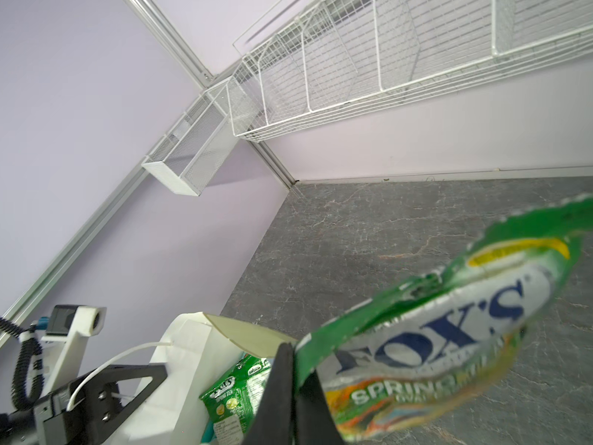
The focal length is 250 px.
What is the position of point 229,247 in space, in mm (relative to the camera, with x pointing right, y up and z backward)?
(-208, -73, -781)

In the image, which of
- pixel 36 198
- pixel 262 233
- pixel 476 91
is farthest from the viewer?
pixel 262 233

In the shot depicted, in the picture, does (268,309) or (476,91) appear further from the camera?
(268,309)

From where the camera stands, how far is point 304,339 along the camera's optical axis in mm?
86

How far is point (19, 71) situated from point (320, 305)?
2.409ft

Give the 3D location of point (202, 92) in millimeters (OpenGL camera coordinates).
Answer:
(-257, 335, -671)

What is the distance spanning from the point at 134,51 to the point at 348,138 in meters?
0.552

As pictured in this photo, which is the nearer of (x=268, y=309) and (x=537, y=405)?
(x=537, y=405)

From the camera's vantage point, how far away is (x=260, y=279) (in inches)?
27.98

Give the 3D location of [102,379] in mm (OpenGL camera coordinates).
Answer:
(-213, -162, -275)

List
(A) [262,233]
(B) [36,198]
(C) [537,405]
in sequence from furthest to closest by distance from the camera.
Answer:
(A) [262,233] → (B) [36,198] → (C) [537,405]

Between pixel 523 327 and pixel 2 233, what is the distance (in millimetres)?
737

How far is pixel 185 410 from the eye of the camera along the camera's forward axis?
319mm

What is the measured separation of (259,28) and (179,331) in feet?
1.728

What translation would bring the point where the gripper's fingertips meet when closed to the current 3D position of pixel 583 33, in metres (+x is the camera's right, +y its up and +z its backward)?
(0.222, 0.182, -0.095)

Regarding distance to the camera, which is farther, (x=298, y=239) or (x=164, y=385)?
(x=298, y=239)

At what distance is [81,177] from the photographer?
53.1 cm

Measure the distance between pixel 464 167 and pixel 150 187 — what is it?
72.4cm

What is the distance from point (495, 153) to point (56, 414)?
0.708 meters

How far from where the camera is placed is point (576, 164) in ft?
1.344

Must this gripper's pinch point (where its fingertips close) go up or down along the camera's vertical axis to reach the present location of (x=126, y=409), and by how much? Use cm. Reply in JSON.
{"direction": "down", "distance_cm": 15.0}

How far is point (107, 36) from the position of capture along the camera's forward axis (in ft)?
1.774

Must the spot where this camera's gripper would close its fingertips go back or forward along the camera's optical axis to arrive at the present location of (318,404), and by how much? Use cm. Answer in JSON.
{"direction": "back", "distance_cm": 2.9}

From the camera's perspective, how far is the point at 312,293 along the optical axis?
1.904 ft

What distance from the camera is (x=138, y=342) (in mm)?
625

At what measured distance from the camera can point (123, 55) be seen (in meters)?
0.563

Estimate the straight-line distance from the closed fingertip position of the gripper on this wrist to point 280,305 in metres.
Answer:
0.541
